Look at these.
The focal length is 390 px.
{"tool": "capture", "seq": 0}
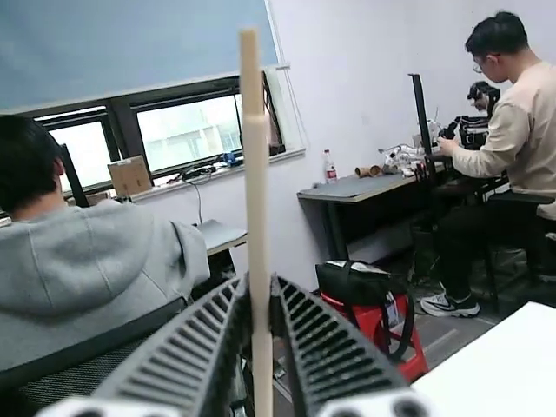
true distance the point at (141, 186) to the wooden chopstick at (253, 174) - 2.01m
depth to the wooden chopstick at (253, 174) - 0.11m
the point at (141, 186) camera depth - 1.99m
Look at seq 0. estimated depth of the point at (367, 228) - 2.45m
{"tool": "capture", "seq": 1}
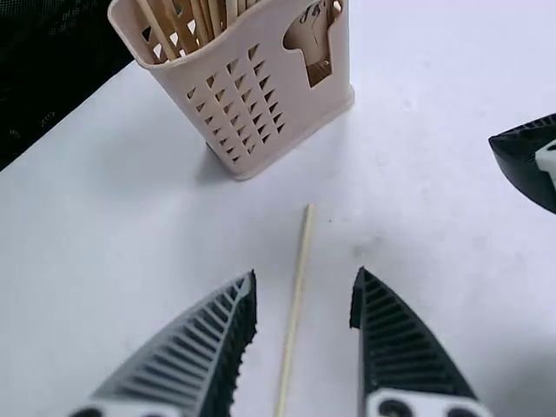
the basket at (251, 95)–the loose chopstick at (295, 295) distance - 0.16m
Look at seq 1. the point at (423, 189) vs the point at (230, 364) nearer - the point at (230, 364)
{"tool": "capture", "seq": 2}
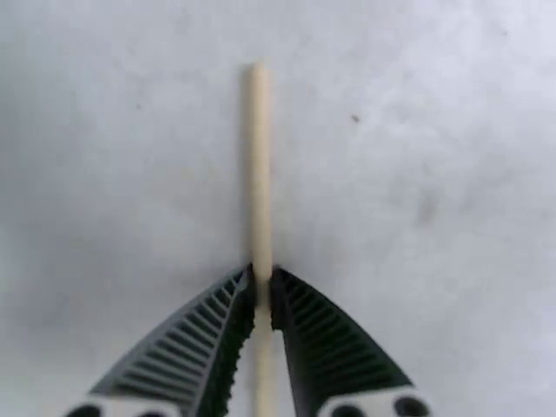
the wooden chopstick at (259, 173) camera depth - 0.12m
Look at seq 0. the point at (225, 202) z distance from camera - 2.22m
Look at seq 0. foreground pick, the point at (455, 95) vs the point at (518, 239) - the point at (518, 239)
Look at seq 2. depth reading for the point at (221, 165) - 0.12m
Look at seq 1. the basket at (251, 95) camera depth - 0.29m
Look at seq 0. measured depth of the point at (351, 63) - 2.54m
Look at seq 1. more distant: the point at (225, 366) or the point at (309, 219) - the point at (309, 219)
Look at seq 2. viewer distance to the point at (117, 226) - 0.12m
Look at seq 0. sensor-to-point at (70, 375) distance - 0.54m
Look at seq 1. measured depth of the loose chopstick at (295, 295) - 0.32m
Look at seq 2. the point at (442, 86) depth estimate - 0.11m
